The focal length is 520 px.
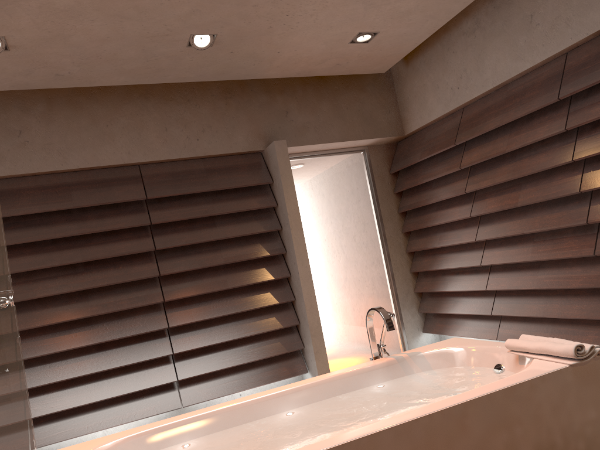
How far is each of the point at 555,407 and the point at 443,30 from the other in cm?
311

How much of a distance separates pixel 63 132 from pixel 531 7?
3252 millimetres

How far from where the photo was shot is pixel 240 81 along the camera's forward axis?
4.24m

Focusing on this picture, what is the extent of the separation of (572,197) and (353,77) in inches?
85.7

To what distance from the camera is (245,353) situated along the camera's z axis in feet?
12.8

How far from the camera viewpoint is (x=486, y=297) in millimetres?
4034

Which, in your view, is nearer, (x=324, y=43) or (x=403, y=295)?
(x=324, y=43)

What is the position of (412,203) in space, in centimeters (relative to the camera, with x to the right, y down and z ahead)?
(101, -19, 469)

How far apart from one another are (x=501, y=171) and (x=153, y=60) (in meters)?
2.48

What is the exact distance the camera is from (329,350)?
4504 mm

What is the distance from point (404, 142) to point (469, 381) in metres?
3.04

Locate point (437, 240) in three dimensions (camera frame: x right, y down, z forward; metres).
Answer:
(1.18, 0.13, 4.43)

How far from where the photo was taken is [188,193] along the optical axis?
389cm

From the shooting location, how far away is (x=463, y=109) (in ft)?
13.4

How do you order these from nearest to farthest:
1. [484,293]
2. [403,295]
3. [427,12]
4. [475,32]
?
[427,12], [475,32], [484,293], [403,295]

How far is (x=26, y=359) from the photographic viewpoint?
11.1 ft

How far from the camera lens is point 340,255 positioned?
4.66 meters

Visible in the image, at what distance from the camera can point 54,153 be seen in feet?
12.0

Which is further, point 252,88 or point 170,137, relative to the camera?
point 252,88

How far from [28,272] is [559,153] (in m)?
3.54

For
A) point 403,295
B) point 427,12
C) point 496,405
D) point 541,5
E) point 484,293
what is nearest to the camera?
point 496,405

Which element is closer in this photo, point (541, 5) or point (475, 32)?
point (541, 5)

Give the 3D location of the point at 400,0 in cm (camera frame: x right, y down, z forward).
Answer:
(62, -137, 318)
